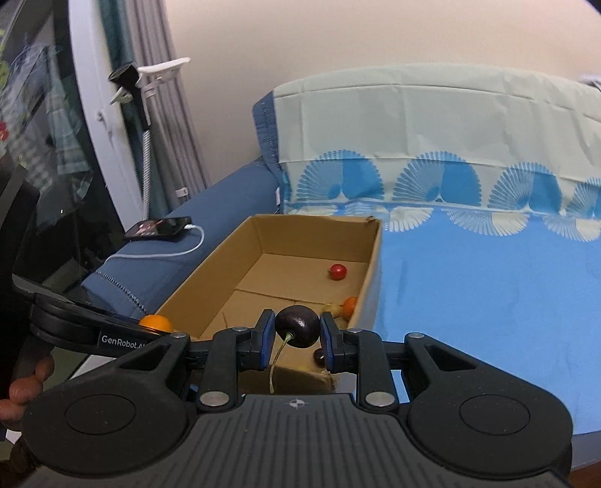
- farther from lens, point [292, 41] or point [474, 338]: point [292, 41]
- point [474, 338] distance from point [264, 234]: 474 mm
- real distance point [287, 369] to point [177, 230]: 369 mm
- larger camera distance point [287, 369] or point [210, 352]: point [287, 369]
